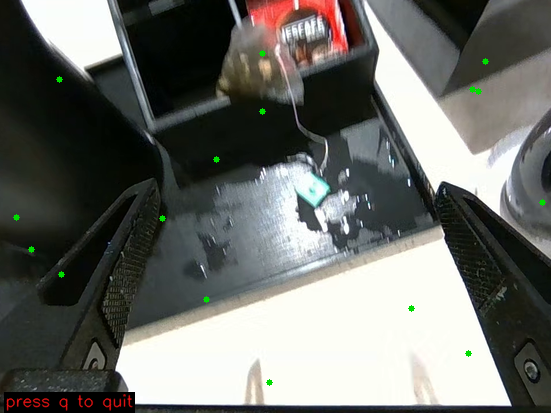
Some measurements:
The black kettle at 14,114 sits 16.9cm from the camera.
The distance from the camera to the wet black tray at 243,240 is 27.5cm.
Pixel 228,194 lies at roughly 28.7cm from the camera.
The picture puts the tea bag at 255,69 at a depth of 23.1cm.
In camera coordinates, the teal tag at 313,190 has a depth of 27.8cm.
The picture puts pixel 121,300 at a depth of 8.6cm.
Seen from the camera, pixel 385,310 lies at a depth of 25.4cm.
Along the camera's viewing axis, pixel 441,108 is 29.2cm out.
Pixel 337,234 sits 26.8cm from the camera.
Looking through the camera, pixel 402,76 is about 30.3cm away.
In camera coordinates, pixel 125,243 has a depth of 9.0cm.
